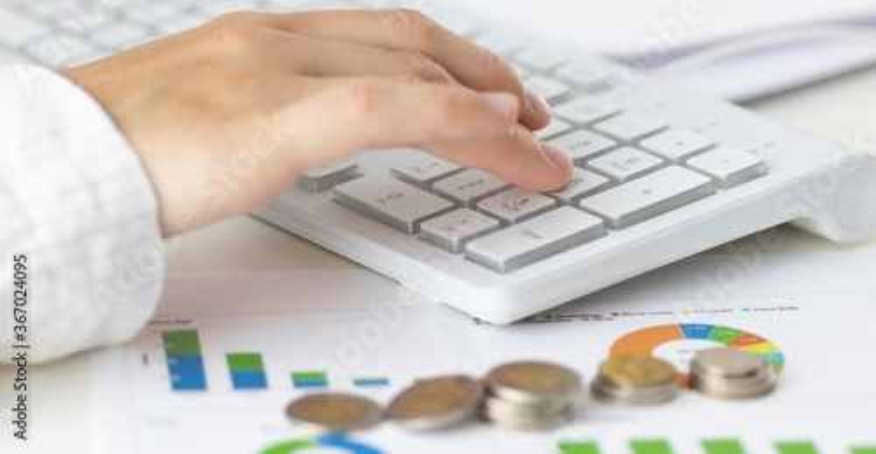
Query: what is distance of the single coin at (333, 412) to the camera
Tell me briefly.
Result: Approximately 18.2in.
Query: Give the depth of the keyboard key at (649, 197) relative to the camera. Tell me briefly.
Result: Estimated at 20.8in.
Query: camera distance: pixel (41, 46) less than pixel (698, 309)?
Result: Nope
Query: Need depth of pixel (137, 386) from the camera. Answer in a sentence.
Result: I'd estimate 18.9in.
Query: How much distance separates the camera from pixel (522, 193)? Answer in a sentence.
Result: I'd say 21.1in.
